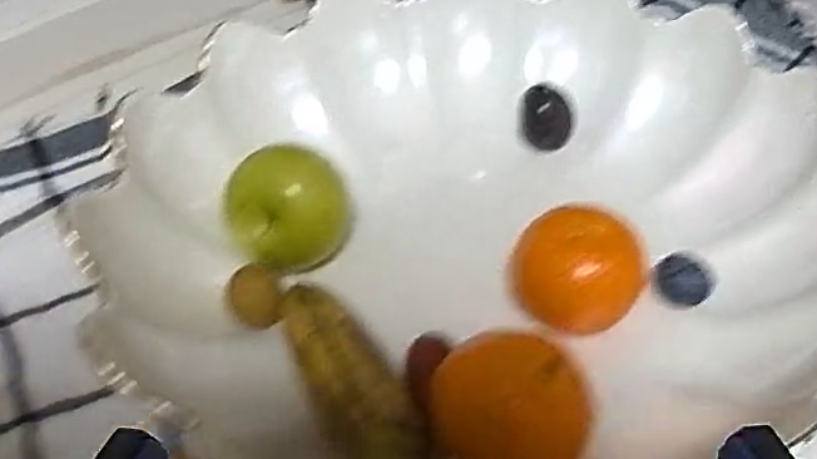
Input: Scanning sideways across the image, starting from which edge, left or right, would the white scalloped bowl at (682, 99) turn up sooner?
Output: Right
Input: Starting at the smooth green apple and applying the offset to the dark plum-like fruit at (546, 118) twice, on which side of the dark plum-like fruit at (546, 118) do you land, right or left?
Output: Right
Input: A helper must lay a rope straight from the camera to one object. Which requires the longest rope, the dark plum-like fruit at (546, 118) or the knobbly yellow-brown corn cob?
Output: The dark plum-like fruit
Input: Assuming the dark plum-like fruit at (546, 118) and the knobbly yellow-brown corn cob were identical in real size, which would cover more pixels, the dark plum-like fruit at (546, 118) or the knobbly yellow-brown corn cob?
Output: The knobbly yellow-brown corn cob
